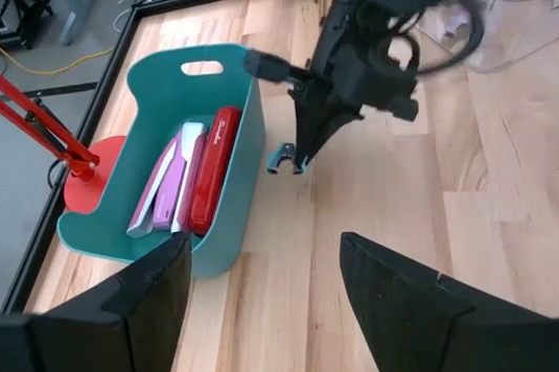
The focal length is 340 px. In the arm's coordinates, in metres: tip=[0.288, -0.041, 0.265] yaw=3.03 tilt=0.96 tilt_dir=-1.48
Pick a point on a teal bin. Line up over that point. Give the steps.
Teal bin: at (180, 98)
Spot straight below the gripper: (326, 358)
Gap right in the image ≈ -0.154 m
Gap up in the image ≈ 0.335 m
Image right, in the arm's axes = (cos(yaw), sin(yaw)) = (cos(3.03), sin(3.03)) = (-0.994, 0.111)
Image up, in the arm's axes = (-sin(yaw), cos(yaw)) = (-0.111, -0.994)
Move = gap right × image right + gap up × image up = -0.154 × (-0.994, 0.111) + 0.335 × (-0.111, -0.994) = (0.116, -0.350) m
Target = tip + move = (0.288, -0.041) + (0.116, -0.350) = (0.404, -0.391) m
Length of the move = √(0.116² + (-0.350)²) = 0.369 m
Lined up before moving (within 0.02 m)? 0.369 ≥ 0.02, so no
